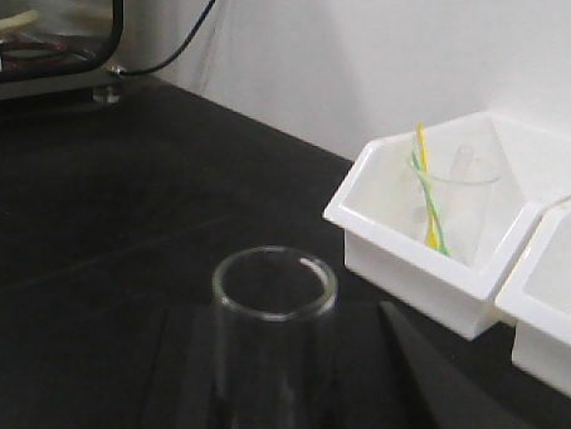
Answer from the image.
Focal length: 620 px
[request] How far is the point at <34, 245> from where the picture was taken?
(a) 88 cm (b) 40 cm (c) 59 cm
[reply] c
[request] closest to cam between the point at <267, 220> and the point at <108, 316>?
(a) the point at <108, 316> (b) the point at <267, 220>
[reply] a
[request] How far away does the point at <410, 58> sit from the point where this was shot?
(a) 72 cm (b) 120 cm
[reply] a
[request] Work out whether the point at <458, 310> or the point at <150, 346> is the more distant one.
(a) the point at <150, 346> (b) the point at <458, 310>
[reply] b
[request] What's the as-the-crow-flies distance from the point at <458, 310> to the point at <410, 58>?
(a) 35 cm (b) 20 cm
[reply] a
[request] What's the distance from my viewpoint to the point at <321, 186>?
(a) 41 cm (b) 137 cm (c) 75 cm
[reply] c
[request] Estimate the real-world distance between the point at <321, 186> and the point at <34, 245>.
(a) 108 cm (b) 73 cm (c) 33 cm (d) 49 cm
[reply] c
